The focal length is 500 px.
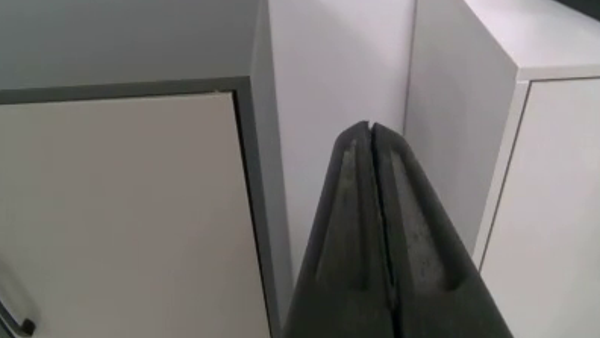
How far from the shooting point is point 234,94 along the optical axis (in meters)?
0.327

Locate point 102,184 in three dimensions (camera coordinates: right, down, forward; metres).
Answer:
(-0.143, 0.011, 0.367)

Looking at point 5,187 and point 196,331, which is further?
point 196,331

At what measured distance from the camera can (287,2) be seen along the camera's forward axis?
22.02 inches

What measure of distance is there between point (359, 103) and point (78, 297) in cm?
39.3

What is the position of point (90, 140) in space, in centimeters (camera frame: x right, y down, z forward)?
(-14.2, -2.0, 34.4)

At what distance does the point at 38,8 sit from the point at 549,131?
0.421 meters

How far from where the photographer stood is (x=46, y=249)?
408 mm

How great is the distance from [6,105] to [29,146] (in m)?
0.032

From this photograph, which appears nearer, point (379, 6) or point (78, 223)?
point (78, 223)

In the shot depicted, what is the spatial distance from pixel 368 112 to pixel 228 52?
1.120 feet

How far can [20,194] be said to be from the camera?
14.62 inches

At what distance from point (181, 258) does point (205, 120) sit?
0.462ft

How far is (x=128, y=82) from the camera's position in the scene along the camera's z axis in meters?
0.321

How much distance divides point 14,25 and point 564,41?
42.0 centimetres

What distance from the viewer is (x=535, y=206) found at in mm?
391

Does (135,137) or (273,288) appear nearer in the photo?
(135,137)

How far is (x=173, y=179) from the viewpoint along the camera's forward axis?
0.367 metres

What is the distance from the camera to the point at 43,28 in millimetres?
393

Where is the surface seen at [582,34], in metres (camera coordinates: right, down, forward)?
(0.207, -0.099, 0.345)

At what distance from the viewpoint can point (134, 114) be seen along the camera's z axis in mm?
332
